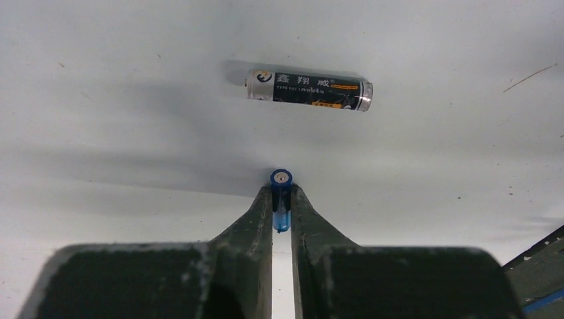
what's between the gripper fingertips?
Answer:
a small blue cylindrical object
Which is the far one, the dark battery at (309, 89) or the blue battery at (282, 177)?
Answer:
the blue battery
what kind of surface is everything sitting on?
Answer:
A plain, pale surface with a few small specks and marks.
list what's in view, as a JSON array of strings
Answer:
["battery with a black label", "small blue cylindrical object", "black gripper fingers", "dark object with a blue strip at the lower right edge"]
